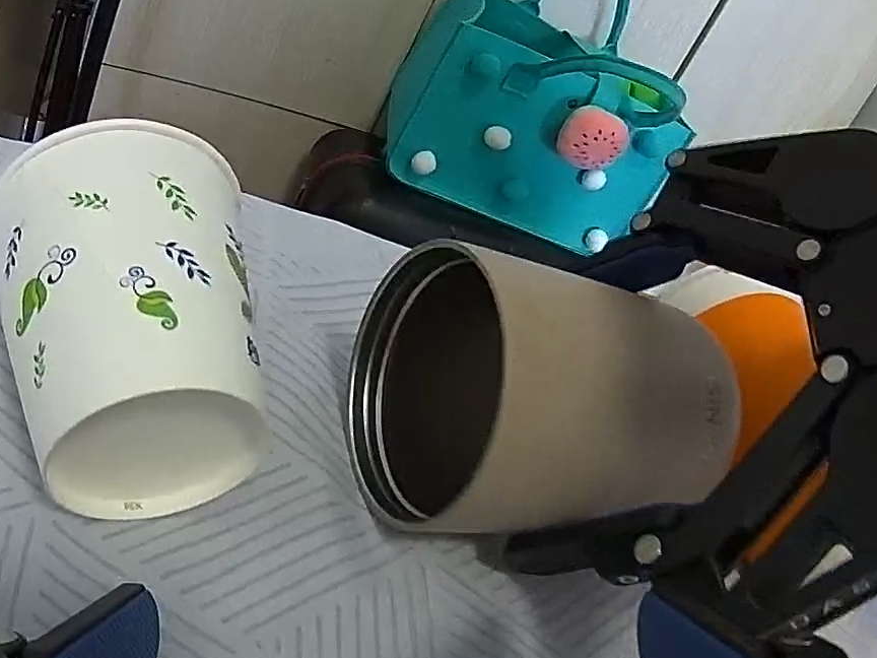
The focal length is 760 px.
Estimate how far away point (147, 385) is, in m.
0.138
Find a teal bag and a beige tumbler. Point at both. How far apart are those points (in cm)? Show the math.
Teal bag: pixel (548, 133), depth: about 71.6 cm
Beige tumbler: pixel (515, 395), depth: about 16.4 cm
Offset across the image: about 30.7 cm
Depth offset = 71.6 - 16.4 = 55.2 cm
Straight-line distance = sqrt(offset across the image^2 + depth offset^2) = sqrt(30.7^2 + 55.2^2) = 63.2 cm
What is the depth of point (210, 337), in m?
0.151
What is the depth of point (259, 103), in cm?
84.0
